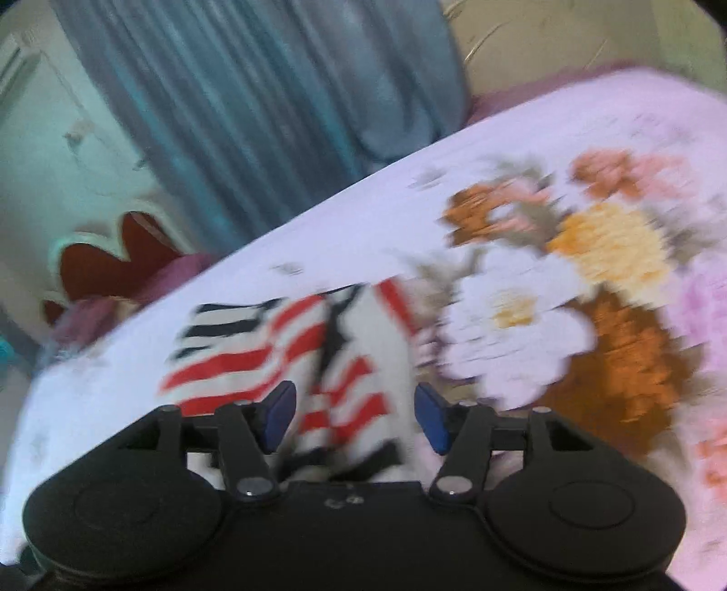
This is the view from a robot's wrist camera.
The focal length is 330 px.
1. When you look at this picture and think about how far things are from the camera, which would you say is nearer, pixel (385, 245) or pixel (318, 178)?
pixel (385, 245)
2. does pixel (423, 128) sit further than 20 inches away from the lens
Yes
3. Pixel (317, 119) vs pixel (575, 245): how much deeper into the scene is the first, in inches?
41.9
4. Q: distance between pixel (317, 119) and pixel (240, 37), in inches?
21.2
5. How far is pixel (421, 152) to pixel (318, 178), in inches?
41.8
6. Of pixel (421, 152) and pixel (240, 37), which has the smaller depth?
pixel (421, 152)
